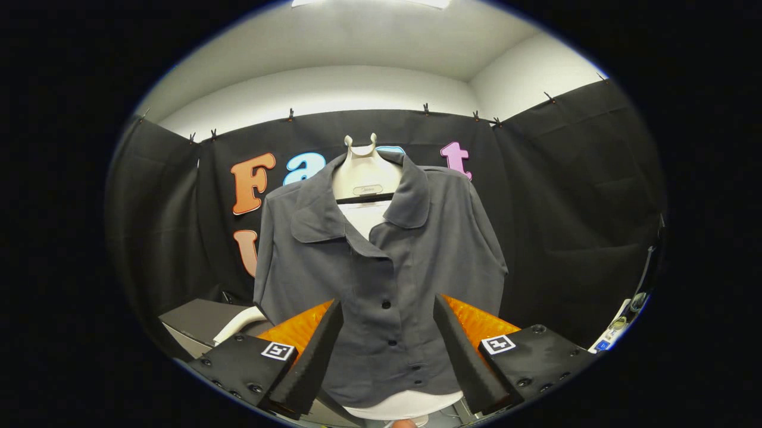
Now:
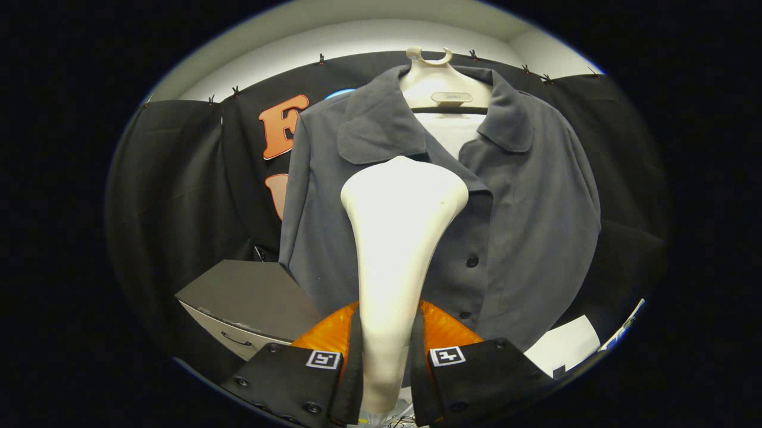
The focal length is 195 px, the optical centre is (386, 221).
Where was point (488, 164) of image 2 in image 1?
[390, 240]
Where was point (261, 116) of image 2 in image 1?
[233, 169]
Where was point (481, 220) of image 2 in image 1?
[388, 277]
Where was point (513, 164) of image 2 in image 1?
[412, 237]
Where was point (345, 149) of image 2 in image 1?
[296, 232]
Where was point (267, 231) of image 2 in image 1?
[234, 279]
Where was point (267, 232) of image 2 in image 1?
[234, 280]
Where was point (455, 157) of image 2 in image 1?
[365, 237]
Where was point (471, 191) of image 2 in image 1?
[378, 258]
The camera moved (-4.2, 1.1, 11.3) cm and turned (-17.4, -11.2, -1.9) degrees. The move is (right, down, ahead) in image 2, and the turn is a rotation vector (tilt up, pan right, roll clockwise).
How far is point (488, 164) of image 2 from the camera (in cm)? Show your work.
Match in image 1: (390, 240)
Lens distortion: too large to triangulate
Depth by eye ≈ 17.5 cm
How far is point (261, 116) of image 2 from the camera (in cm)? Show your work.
Match in image 1: (233, 169)
Lens distortion: too large to triangulate
Depth by eye ≈ 72.8 cm
